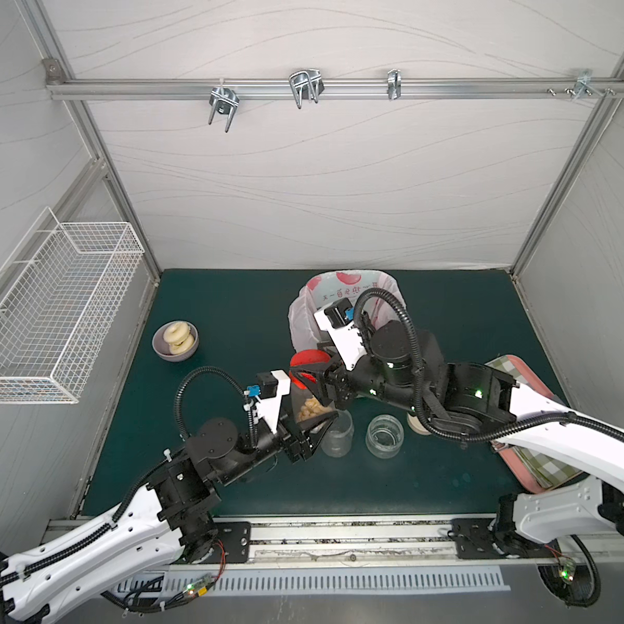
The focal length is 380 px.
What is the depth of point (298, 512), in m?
0.798
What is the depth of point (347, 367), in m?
0.516
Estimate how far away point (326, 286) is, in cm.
87.5
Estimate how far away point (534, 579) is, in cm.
71.8
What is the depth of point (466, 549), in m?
0.744
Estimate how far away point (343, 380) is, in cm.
51.6
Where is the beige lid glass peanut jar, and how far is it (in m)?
(385, 435), 0.893 m
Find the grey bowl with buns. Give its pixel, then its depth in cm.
(176, 341), 98.3 cm
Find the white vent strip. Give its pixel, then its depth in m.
(435, 580), 0.714 m
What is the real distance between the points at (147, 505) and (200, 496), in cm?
6.9
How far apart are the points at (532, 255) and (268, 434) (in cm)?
102.6
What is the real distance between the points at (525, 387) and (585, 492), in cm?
21.8
